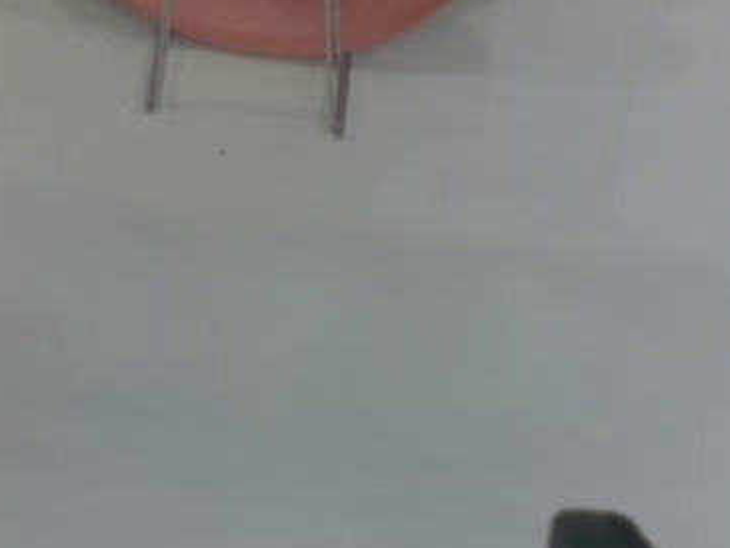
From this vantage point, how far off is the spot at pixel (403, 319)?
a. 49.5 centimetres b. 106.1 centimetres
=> a. 49.5 centimetres
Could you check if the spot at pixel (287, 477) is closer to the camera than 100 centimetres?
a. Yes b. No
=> a. Yes
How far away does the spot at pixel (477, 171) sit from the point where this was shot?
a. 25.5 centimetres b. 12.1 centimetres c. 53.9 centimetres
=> c. 53.9 centimetres
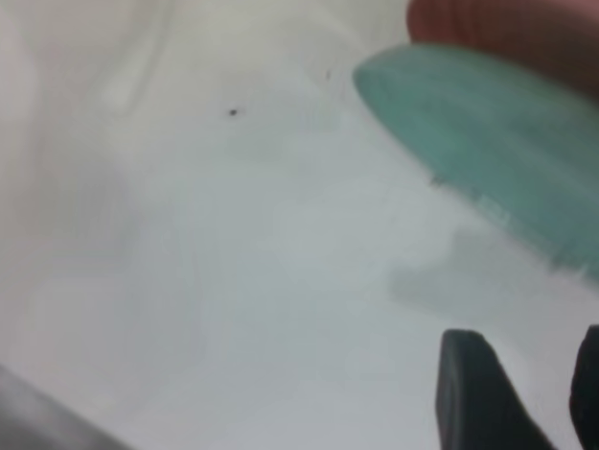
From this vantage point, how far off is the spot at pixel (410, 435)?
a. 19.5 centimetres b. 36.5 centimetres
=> b. 36.5 centimetres
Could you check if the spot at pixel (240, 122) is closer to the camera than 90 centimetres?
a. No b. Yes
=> b. Yes
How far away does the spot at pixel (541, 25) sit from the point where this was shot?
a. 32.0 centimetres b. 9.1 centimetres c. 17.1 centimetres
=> a. 32.0 centimetres
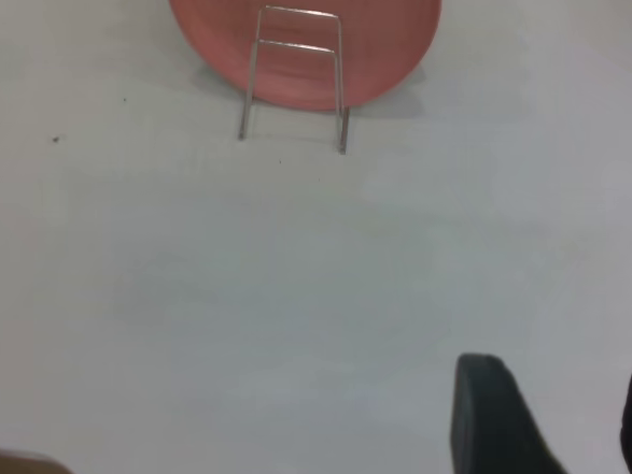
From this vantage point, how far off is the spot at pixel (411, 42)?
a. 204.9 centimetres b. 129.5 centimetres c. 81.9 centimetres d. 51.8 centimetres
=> d. 51.8 centimetres
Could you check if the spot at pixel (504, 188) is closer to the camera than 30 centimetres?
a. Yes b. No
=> b. No
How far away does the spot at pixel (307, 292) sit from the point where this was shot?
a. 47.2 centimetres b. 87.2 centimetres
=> a. 47.2 centimetres
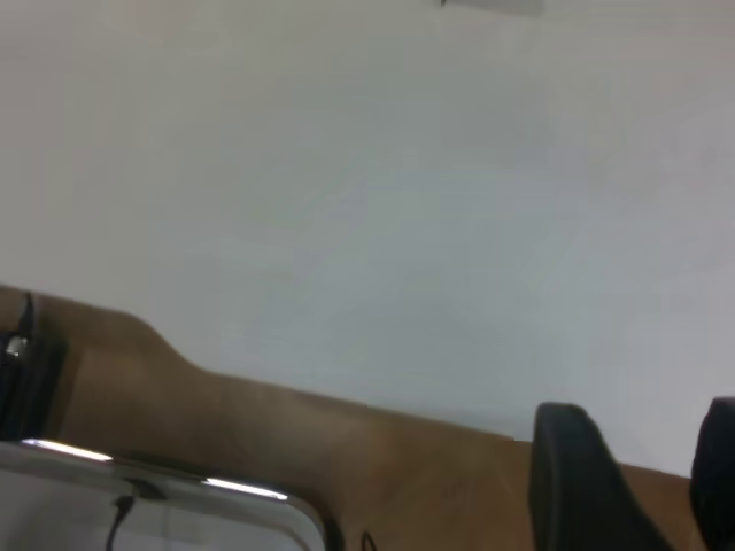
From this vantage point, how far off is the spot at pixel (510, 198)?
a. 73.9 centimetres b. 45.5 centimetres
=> b. 45.5 centimetres
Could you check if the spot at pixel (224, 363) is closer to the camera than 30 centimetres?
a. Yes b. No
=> b. No
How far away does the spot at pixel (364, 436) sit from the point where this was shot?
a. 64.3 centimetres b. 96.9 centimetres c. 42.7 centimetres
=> c. 42.7 centimetres
